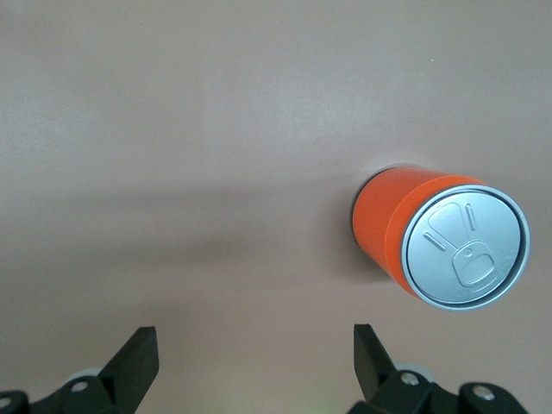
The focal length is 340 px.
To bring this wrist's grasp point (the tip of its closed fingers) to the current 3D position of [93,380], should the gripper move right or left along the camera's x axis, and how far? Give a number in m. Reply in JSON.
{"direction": "left", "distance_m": 0.050}

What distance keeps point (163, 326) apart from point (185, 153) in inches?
13.19

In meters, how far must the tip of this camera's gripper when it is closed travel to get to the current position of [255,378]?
0.58

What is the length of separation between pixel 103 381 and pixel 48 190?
59.0 cm

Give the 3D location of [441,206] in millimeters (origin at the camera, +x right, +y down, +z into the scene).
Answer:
(199, -2, 406)

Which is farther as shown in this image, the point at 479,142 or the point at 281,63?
the point at 479,142

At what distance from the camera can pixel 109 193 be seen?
0.59 meters

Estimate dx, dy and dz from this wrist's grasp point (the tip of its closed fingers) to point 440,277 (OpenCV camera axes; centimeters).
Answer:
(21.7, 2.8, 25.9)

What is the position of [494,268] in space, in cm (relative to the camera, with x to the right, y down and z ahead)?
(27.8, 7.7, 42.4)

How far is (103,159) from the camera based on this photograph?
0.58 meters

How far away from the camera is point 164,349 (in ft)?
2.13

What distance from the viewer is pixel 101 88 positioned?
1.826 ft

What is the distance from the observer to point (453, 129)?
589 millimetres

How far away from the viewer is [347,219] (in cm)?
61.4

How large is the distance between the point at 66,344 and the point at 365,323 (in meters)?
0.58

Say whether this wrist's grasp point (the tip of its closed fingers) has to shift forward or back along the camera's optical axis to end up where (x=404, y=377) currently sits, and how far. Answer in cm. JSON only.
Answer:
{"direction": "back", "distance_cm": 5.4}

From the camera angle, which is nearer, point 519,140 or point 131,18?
point 131,18

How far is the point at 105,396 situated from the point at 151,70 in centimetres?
56.1

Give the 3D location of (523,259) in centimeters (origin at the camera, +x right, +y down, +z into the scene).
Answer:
(31.7, 6.6, 42.6)

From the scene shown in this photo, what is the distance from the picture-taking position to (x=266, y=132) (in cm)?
58.0

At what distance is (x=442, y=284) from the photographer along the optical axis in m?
0.42

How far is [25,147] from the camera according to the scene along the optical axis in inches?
22.42

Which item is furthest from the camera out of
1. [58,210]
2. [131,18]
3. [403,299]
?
[403,299]

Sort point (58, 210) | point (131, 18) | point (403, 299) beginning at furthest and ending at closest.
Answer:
point (403, 299), point (58, 210), point (131, 18)

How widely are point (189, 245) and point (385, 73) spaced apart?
1.509 ft

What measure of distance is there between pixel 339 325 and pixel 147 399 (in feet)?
1.36

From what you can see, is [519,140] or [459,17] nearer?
[459,17]
